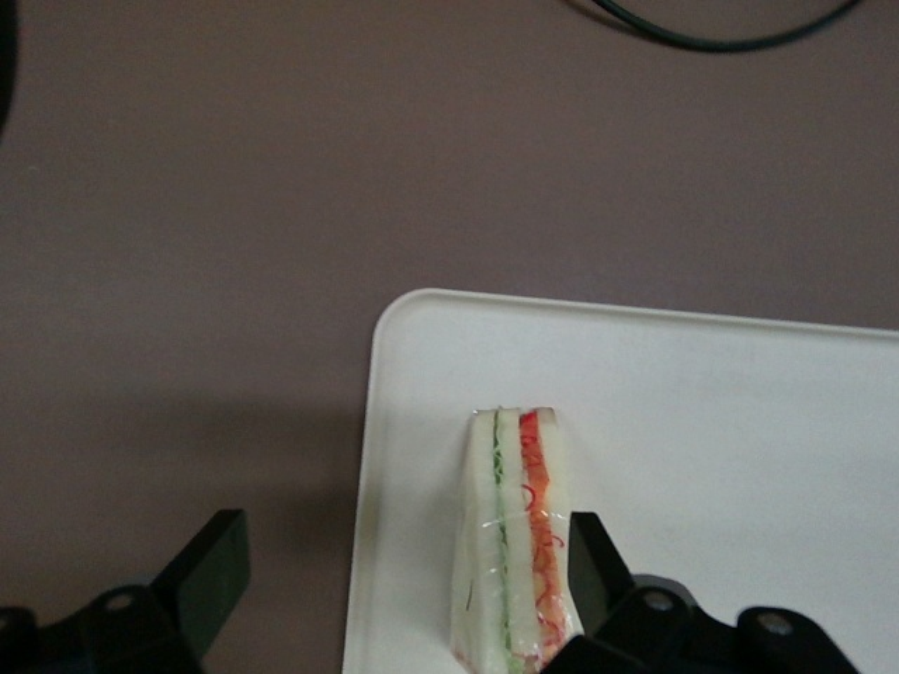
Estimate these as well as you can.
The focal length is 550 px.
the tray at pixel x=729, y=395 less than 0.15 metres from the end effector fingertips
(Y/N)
N
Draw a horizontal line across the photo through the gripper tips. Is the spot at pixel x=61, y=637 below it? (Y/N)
Y
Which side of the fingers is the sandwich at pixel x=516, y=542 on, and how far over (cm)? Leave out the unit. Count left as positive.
-4
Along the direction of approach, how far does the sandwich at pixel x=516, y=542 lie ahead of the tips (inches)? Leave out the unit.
4
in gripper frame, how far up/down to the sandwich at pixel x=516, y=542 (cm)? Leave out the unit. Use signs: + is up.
-6
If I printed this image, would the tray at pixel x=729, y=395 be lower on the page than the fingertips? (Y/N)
N
